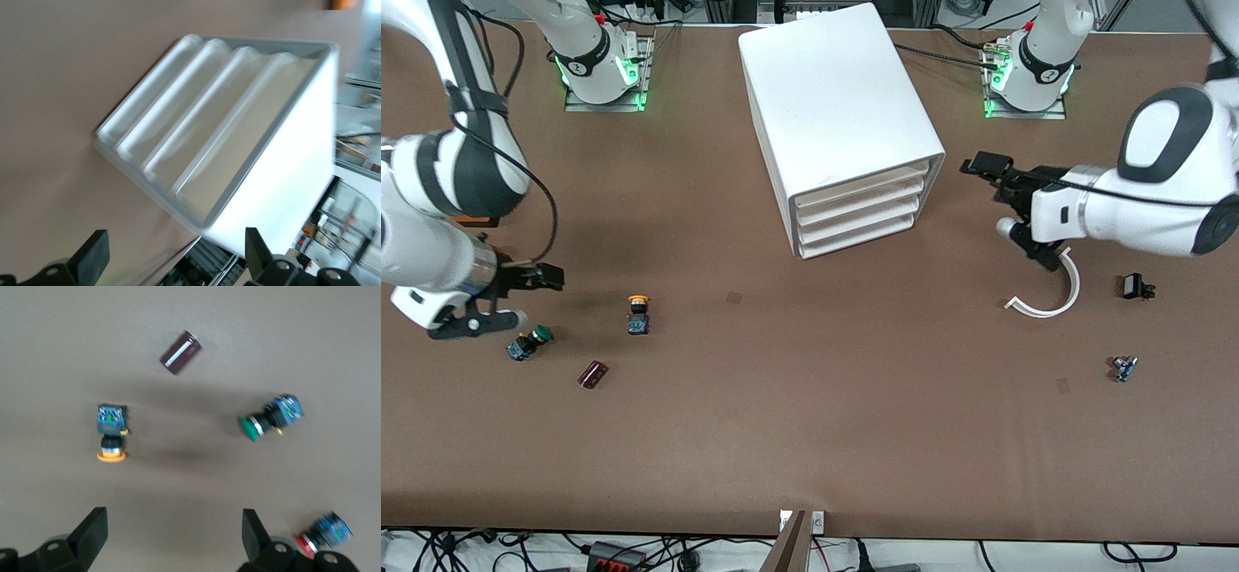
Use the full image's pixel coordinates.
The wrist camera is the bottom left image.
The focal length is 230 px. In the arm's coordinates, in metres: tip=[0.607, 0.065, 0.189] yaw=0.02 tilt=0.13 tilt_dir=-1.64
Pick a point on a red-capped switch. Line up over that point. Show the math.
Red-capped switch: at (324, 535)
Going straight down, the gripper lands at: (184, 439)
Error right in the picture ≈ 0.220 m
Error up in the picture ≈ -0.156 m
Picture right, in the arm's axes = (cos(yaw), sin(yaw)) = (cos(0.02), sin(0.02)) = (1.000, 0.020)
Picture up, in the arm's axes = (-sin(yaw), cos(yaw)) = (-0.020, 1.000)
Move = error right * picture right + error up * picture up = 0.220 * (1.000, 0.020) + (-0.156) * (-0.020, 1.000) = (0.223, -0.152) m
New position = tip + move = (0.607, 0.065) + (0.223, -0.152) = (0.830, -0.087) m
Distance to move = sqrt(0.223^2 + (-0.152)^2) = 0.270 m
Lined up to begin with (within 0.02 m)? 0.270 >= 0.02, so no
